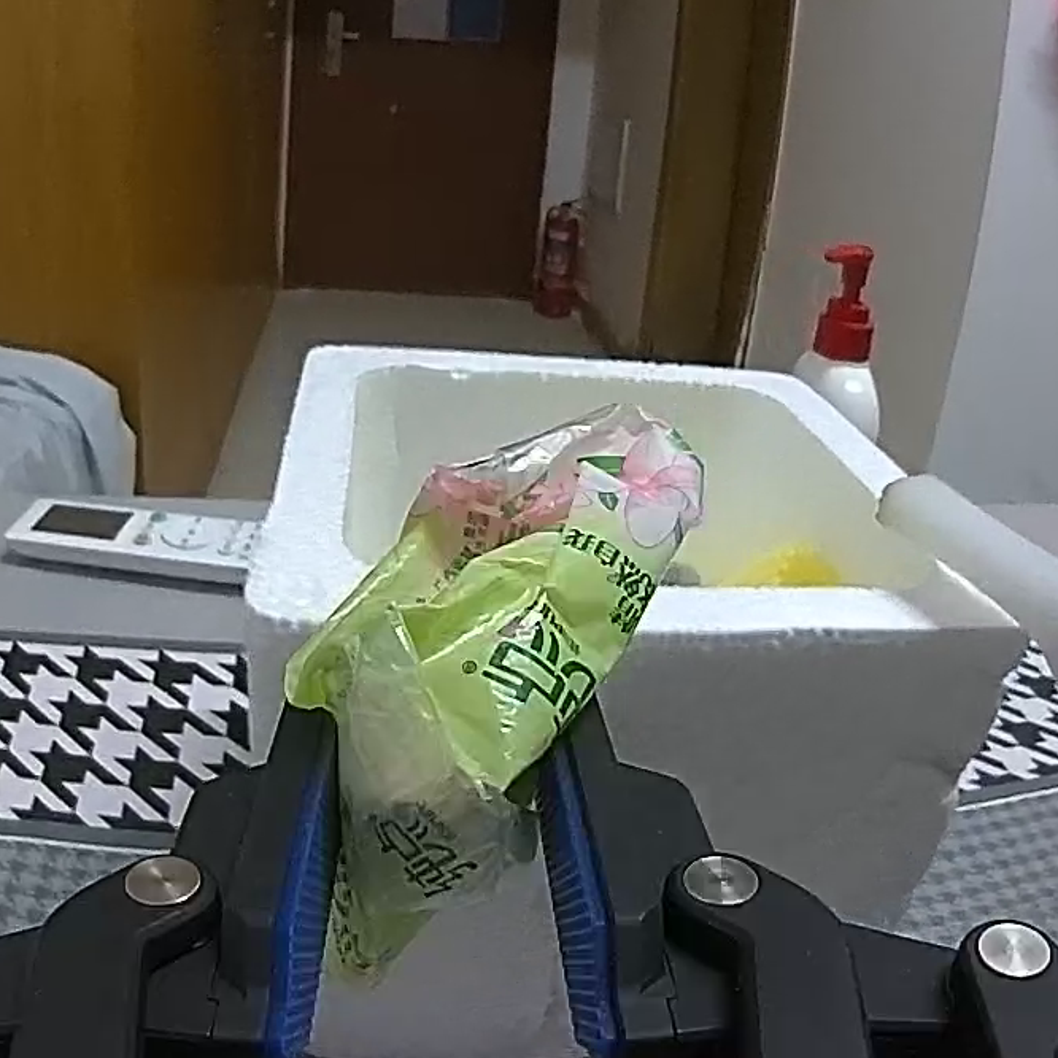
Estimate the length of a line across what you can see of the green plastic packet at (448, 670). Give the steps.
Physical span ≈ 2.9 cm
Endpoints: (334, 613), (563, 727)
Span in pixels = sqrt((563 - 334)^2 + (727 - 613)^2) = 256 px
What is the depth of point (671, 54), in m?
2.78
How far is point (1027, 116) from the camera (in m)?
1.25
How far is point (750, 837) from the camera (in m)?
0.21
